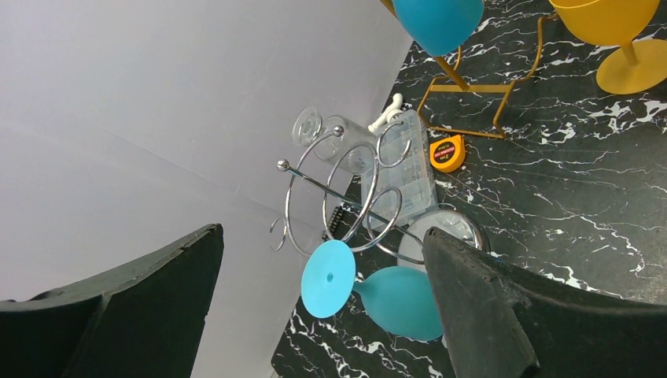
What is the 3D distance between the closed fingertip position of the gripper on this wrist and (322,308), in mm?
192

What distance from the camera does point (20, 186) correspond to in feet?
1.525

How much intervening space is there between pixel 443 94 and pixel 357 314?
43.7cm

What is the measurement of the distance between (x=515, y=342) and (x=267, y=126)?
0.598 meters

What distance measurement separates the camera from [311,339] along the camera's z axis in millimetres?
664

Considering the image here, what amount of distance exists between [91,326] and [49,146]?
540mm

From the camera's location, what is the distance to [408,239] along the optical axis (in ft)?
1.809

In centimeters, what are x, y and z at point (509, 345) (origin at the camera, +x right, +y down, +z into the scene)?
(4.4, 3.7, 8.1)

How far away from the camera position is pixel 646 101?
0.394m

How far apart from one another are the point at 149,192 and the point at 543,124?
1.990ft

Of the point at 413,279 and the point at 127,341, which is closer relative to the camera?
the point at 127,341

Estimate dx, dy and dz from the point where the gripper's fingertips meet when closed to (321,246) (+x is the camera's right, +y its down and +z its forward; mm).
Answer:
(-4, 39, 202)

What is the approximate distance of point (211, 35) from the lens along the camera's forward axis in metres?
0.556

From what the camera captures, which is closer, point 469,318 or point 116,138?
point 469,318

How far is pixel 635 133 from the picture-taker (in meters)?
0.390

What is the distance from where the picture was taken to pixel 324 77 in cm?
67.7

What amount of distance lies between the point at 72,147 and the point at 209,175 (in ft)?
0.652

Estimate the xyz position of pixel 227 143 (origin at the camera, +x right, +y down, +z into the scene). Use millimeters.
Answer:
(-176, -86, 601)

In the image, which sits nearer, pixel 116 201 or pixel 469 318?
pixel 469 318

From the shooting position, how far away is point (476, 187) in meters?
0.518

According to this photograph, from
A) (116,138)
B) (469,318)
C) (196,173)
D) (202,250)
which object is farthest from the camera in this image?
(196,173)

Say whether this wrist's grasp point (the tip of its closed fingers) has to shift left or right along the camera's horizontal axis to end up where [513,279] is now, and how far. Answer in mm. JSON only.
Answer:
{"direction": "right", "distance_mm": 50}

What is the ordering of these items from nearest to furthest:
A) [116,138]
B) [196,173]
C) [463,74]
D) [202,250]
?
[202,250] < [116,138] < [196,173] < [463,74]

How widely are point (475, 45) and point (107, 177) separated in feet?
2.196

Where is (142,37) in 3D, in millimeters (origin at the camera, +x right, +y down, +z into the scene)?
(-277, -232, 505)

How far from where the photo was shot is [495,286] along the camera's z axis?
87 mm

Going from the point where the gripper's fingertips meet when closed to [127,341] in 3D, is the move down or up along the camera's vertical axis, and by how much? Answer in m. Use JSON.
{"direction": "down", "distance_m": 0.017}
